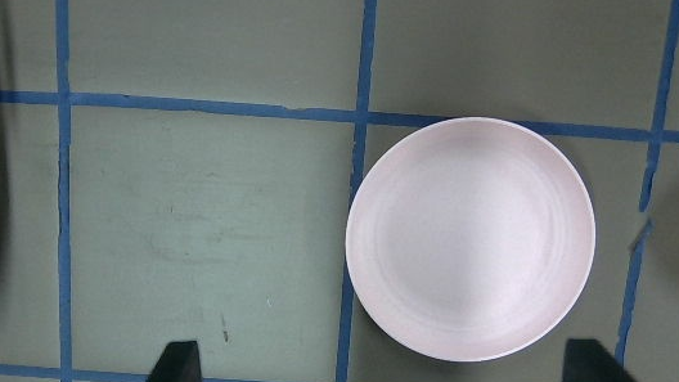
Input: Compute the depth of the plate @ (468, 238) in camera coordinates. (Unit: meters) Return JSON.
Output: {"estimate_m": 0.496}
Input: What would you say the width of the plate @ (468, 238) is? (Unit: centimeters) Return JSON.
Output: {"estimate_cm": 19.7}
